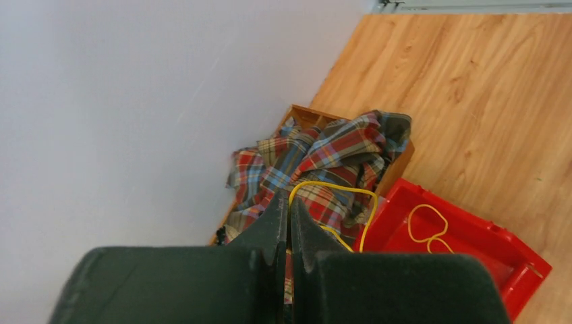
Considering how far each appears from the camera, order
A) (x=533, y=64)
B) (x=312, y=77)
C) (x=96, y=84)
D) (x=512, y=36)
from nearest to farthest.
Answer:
(x=96, y=84), (x=533, y=64), (x=512, y=36), (x=312, y=77)

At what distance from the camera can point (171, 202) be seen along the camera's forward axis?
49.7cm

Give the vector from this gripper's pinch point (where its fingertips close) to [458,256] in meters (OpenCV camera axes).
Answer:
(0.021, -0.007, -0.114)

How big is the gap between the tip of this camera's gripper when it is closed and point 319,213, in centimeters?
21.7

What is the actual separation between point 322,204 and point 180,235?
30.7 centimetres

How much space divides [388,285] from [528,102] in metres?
0.52

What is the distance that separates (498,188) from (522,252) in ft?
0.37

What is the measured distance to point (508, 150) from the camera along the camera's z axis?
1.322 ft

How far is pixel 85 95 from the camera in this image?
1.196 ft

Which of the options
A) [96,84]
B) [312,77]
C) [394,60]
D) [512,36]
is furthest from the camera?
[312,77]

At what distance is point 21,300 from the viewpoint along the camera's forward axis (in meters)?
0.39

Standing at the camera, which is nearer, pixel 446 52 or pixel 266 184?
pixel 266 184

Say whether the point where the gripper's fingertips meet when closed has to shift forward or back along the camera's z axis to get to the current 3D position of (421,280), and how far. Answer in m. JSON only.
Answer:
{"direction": "back", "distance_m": 0.117}

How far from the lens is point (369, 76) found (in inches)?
23.24

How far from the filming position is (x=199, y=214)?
546 mm

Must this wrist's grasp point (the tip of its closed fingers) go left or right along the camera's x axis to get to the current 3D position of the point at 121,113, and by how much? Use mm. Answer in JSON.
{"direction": "left", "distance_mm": 234}

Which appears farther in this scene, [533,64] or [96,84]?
[533,64]

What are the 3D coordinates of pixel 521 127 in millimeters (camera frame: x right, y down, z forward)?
(325, -53, 406)

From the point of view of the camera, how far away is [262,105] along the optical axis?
0.56m

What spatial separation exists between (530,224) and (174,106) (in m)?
0.51

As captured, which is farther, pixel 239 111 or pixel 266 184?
pixel 239 111

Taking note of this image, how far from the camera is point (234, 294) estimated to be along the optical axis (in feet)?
0.10

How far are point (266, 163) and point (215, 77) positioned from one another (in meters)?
0.17

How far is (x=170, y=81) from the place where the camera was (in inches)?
16.93

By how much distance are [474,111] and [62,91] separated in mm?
572

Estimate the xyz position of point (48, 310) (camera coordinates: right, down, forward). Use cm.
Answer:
(-35.5, 21.2, 42.1)

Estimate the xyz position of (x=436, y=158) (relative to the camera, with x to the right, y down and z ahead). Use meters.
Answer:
(0.227, -0.011, 0.453)
